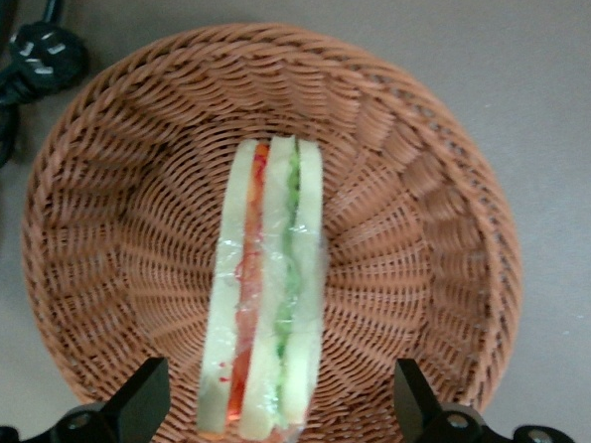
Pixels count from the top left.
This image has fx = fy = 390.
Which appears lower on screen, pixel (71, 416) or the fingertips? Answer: pixel (71, 416)
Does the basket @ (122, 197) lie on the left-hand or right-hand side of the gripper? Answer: left
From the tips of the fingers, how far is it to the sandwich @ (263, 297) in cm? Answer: 3.0 centimetres
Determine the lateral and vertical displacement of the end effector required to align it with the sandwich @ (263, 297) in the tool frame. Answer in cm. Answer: left by 1.0 centimetres, up by 2.7 centimetres
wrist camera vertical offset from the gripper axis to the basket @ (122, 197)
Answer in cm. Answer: up by 6.6 centimetres
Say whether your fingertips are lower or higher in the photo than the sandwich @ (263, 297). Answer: lower
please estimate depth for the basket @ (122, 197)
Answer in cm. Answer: 25.7 centimetres
